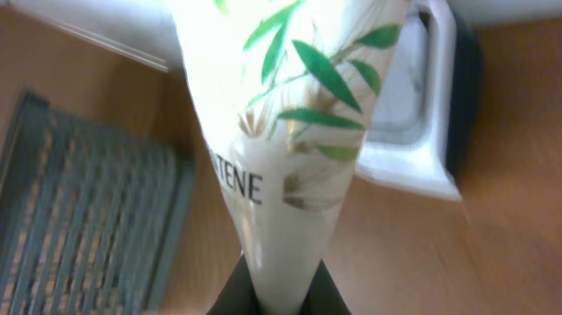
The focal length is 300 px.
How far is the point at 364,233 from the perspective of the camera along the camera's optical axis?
0.900 ft

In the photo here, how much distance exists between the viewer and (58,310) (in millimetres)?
477

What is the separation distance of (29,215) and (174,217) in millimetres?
225

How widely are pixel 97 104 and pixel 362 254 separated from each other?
78.4cm

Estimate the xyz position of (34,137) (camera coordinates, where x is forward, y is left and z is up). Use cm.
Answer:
(40.9, 34.4, 2.8)

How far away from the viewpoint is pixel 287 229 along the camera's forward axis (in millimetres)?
62

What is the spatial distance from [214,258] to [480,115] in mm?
394

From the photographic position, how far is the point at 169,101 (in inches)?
30.88

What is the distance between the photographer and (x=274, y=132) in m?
0.062

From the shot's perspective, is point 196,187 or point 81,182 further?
point 196,187

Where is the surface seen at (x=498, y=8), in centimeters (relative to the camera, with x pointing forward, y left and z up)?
(22.3, -16.1, 11.0)

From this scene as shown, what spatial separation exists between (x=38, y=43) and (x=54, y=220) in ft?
1.674

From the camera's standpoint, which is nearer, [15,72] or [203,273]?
[203,273]

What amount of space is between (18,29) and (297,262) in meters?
0.923

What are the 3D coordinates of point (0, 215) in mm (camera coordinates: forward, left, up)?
(395, 379, -79)

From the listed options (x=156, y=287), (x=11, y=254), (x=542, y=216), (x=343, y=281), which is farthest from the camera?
(x=156, y=287)

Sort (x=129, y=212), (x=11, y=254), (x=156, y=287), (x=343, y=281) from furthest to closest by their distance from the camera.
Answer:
1. (x=156, y=287)
2. (x=129, y=212)
3. (x=11, y=254)
4. (x=343, y=281)

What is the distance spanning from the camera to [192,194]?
570 mm

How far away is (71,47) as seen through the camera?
2.404ft

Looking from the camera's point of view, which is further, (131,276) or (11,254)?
(131,276)

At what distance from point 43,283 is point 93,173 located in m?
0.183

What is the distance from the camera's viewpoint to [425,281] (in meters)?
0.227

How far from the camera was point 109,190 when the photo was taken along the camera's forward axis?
48.4cm
